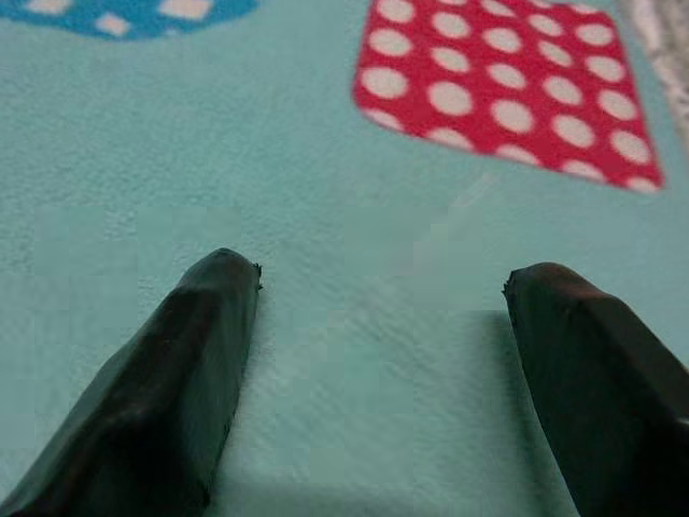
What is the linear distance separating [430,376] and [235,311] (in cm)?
4.6

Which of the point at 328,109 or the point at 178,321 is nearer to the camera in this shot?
the point at 178,321

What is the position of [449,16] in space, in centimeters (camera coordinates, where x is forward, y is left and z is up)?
(19.9, -4.7, 10.8)

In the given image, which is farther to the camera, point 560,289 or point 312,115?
point 312,115

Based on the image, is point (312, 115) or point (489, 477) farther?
point (312, 115)

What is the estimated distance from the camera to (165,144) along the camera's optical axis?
0.121 metres

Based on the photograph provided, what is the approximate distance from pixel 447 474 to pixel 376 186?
0.077 meters

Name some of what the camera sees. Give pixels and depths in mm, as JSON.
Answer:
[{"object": "red dotted square", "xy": [506, 86], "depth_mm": 178}]

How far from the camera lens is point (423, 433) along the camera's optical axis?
0.090 meters

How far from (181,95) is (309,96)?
4.0 centimetres

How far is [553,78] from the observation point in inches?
7.51

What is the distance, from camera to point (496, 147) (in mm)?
154

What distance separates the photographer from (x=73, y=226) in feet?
0.336

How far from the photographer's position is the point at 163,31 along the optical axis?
14.7 centimetres

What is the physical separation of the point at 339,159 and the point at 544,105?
0.324 ft

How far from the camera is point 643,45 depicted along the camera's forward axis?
237 mm

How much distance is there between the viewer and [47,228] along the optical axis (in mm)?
101

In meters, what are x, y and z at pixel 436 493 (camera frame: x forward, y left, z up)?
(0.085, -0.017, -0.047)
